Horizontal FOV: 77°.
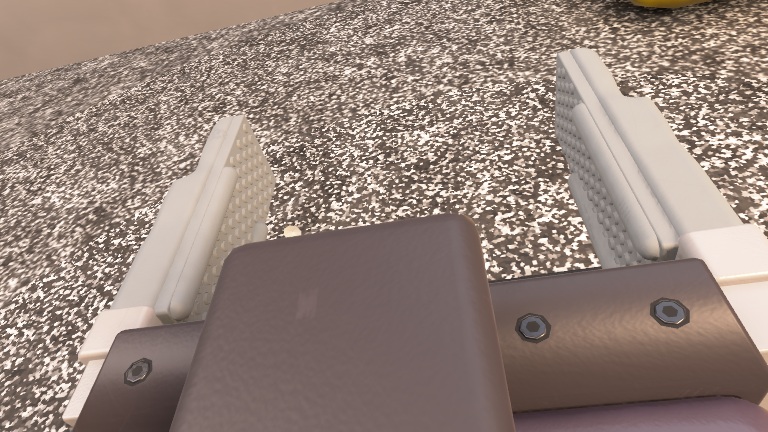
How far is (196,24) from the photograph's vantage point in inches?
69.18

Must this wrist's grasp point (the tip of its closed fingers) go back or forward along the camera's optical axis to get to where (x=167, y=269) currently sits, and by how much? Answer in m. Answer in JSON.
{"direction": "back", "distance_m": 0.048}

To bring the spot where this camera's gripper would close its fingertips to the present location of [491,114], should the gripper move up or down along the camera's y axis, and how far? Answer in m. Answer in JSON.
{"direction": "up", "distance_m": 0.103}

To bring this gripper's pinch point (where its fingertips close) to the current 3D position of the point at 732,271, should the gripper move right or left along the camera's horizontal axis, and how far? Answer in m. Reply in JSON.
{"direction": "right", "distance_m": 0.049}

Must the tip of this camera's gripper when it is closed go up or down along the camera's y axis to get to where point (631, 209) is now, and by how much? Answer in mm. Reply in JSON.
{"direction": "down", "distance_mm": 29}

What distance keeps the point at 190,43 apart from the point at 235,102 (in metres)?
0.410

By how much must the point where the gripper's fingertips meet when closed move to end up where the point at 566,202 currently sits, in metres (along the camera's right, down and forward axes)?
(0.179, 0.016, 0.336)

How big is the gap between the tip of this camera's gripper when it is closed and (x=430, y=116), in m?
0.527

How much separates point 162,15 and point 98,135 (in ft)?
3.525

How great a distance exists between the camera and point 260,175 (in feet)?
0.517

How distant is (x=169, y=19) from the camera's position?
1746 mm

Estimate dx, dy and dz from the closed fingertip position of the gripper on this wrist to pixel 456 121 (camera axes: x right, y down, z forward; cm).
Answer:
(9.0, -9.5, 48.9)

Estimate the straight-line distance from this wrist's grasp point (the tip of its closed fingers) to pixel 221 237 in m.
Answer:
0.066

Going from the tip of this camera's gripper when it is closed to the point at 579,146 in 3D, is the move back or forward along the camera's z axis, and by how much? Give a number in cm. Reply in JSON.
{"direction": "back", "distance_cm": 2.7}

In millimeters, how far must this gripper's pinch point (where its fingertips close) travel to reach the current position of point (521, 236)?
345

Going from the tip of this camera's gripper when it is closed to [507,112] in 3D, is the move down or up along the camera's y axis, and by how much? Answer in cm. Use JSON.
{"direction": "up", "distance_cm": 10.5}

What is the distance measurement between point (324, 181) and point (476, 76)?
289 mm

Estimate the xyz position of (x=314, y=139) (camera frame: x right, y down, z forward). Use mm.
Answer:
(-99, -109, 693)

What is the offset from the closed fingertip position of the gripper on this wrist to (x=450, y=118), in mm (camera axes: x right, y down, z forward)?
(84, -101, 498)

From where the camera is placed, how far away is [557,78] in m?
0.142
